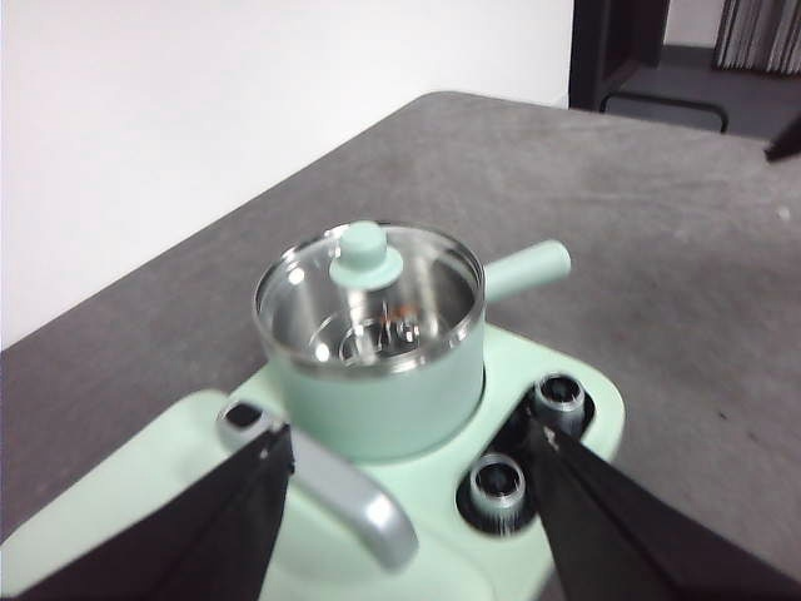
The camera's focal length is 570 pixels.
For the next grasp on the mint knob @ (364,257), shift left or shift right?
left

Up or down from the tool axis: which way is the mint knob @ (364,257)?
down

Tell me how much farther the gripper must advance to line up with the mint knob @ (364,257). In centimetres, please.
24.4 centimetres

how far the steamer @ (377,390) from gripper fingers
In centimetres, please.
22.0 centimetres

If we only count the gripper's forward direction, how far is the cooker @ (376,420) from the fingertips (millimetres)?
203 millimetres

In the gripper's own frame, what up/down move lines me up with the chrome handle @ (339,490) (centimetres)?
12.2 centimetres down

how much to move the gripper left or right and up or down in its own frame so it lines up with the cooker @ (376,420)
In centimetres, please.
2.2 centimetres to the left; 12.4 centimetres down

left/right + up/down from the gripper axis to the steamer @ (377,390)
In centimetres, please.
2.1 centimetres to the left; 9.8 centimetres down

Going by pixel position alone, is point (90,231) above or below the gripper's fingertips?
above

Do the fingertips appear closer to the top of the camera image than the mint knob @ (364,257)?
no

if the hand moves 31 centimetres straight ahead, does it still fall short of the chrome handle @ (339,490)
no

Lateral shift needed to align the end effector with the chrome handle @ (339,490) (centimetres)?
3.7 centimetres to the left

